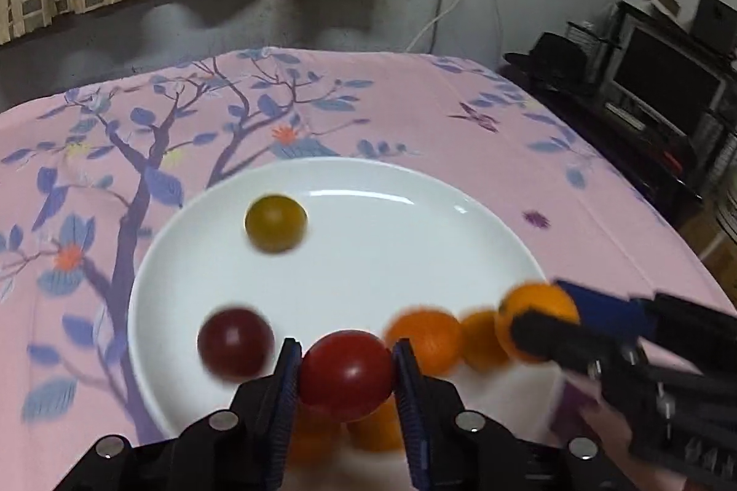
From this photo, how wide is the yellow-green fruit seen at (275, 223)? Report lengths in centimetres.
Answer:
4.2 centimetres
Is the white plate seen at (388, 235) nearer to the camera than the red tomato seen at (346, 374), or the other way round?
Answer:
the red tomato
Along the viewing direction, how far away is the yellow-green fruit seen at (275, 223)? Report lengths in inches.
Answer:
9.4 inches
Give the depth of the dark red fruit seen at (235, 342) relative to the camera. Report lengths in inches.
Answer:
6.7 inches
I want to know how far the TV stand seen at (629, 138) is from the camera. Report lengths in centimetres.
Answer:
78.0 centimetres
